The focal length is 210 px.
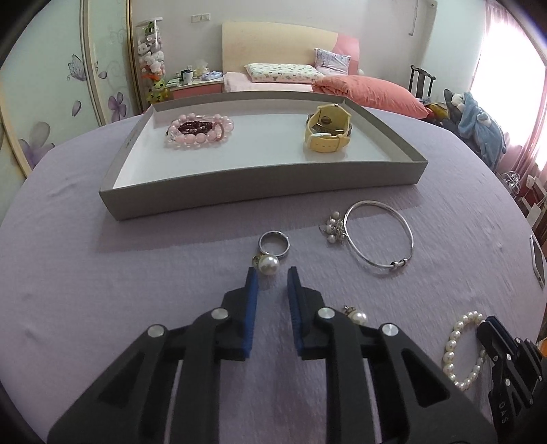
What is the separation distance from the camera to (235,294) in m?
0.093

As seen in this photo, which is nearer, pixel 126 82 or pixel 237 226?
pixel 237 226

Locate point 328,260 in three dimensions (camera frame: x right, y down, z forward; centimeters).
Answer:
(3.9, 2.6, 14.3)

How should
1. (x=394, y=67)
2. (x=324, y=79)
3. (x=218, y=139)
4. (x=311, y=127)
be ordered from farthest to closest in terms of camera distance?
(x=394, y=67)
(x=324, y=79)
(x=311, y=127)
(x=218, y=139)

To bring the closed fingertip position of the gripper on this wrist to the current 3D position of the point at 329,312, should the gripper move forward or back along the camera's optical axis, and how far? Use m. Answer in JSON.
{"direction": "back", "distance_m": 0.052}

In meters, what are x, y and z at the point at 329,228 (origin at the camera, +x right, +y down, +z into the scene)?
(0.043, 0.004, 0.155)

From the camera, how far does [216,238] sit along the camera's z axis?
148mm

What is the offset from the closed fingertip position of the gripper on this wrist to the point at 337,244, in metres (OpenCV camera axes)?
(0.049, -0.019, 0.022)

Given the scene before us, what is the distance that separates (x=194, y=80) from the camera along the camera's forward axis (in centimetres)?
145.2

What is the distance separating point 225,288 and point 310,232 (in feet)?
0.246

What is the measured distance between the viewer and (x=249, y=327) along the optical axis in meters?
0.076

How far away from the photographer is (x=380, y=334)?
0.212 ft

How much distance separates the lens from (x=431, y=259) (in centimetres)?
14.7

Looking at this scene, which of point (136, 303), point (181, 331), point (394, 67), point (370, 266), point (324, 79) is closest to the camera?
point (181, 331)

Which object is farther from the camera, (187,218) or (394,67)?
(394,67)

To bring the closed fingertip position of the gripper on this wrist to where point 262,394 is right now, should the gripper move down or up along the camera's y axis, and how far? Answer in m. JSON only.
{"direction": "down", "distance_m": 0.057}

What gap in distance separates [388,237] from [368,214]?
2.9cm

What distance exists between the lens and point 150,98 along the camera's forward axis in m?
1.463

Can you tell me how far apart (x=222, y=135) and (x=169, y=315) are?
19.4cm

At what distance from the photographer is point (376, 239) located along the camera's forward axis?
157 mm

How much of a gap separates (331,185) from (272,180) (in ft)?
0.183

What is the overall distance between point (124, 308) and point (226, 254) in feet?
0.274

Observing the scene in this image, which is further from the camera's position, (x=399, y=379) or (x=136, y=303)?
(x=136, y=303)

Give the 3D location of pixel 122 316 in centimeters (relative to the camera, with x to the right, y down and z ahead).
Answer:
(-9.8, 6.1, 10.1)

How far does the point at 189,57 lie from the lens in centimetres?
142.2

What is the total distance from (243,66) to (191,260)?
2.133m

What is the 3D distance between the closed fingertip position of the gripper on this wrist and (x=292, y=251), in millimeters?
26
